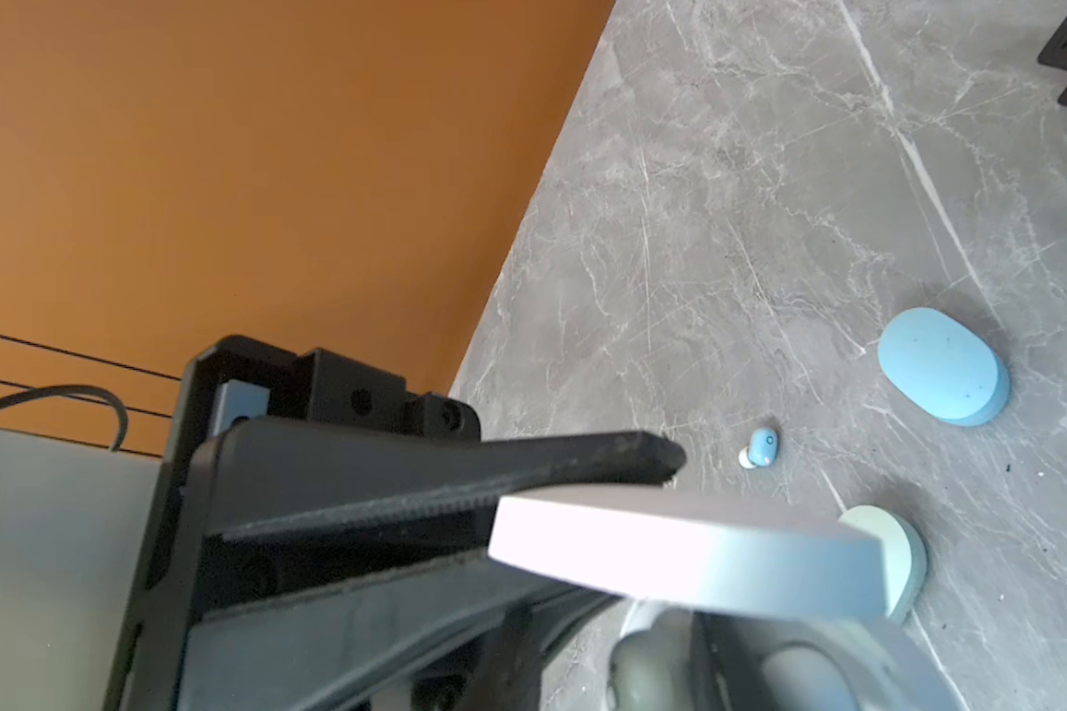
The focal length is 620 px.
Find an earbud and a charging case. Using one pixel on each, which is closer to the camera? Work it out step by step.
Earbud: at (642, 701), depth ~ 8.6 cm
Charging case: at (708, 558), depth ~ 6.4 cm
Compare the depths: 6.4 < 8.6
Answer: charging case
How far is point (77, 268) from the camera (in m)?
0.533
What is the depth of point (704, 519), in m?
0.067
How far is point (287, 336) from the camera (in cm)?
64.0
